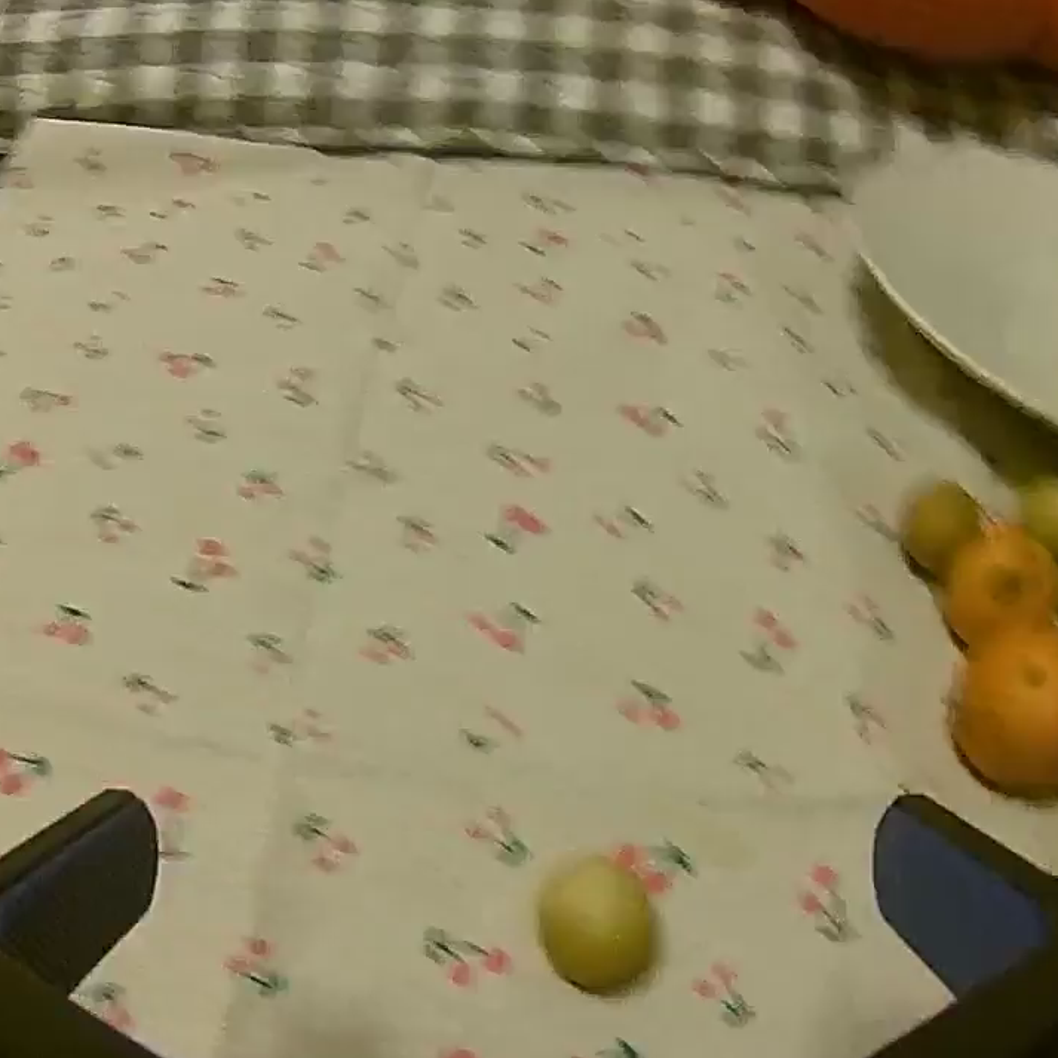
(1) Which way should the camera pan to push the orange located at (1036,701) further from the centre of the view, left or right?
[A] left [B] right
Solution: [A]
(2) To pass between the pale round fruit located at (600,935) and the orange located at (1036,701) without going around either, which side of the orange located at (1036,701) should the fingers skim past, right or left?
[A] left [B] right
Solution: [A]
(3) If this photo were flipped upside down, would the orange located at (1036,701) appear above the pale round fruit located at (600,935)?
[A] no [B] yes
Solution: [A]
